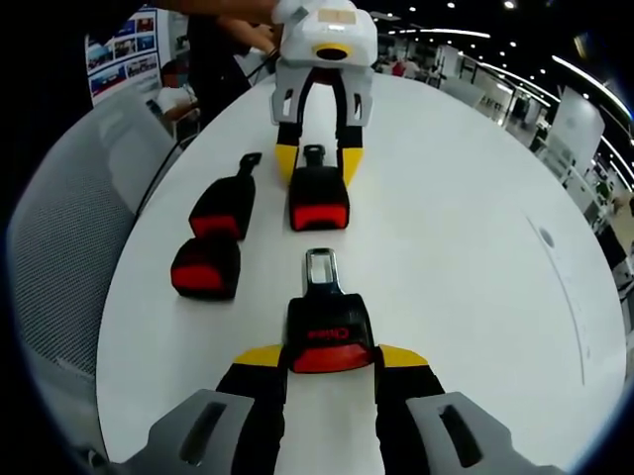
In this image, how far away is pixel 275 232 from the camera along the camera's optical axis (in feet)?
0.615

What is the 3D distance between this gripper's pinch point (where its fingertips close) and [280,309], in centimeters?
4.3

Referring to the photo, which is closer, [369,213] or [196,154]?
[369,213]

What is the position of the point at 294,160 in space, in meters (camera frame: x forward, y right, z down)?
(0.195, -0.029, -0.084)

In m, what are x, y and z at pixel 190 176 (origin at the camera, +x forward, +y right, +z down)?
(0.249, -0.193, -0.101)

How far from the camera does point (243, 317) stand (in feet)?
0.459

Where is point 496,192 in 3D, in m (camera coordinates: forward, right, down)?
(0.253, 0.285, -0.089)

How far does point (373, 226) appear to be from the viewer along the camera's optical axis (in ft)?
0.638

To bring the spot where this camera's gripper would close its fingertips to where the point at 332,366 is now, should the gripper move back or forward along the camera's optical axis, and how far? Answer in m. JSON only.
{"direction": "back", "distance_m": 0.026}

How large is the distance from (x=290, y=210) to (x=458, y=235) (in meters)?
0.173

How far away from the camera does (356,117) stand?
18.1 centimetres

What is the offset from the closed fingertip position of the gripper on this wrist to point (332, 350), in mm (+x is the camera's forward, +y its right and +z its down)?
(-24, 0, -7)

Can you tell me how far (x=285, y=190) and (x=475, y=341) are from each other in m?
0.237

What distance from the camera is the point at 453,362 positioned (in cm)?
11.8

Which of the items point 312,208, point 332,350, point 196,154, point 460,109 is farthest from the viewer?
point 460,109

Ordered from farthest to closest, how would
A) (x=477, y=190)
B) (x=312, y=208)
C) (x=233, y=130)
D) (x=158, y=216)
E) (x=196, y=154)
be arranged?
(x=233, y=130) > (x=196, y=154) > (x=477, y=190) > (x=158, y=216) > (x=312, y=208)

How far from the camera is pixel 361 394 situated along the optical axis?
0.110m

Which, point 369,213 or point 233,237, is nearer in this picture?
point 233,237

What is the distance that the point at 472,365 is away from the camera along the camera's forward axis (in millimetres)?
114

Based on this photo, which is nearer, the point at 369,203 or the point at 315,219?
the point at 315,219

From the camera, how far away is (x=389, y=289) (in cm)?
15.6

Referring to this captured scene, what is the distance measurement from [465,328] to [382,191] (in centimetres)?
16.6

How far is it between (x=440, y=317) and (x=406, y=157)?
0.238 metres

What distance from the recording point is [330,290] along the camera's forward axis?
13.7 centimetres

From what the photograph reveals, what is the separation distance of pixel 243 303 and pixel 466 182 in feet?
1.078

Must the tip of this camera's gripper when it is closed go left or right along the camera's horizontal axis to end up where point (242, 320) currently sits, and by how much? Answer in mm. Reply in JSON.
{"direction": "left", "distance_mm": 64}

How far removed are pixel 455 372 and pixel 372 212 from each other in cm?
16.5
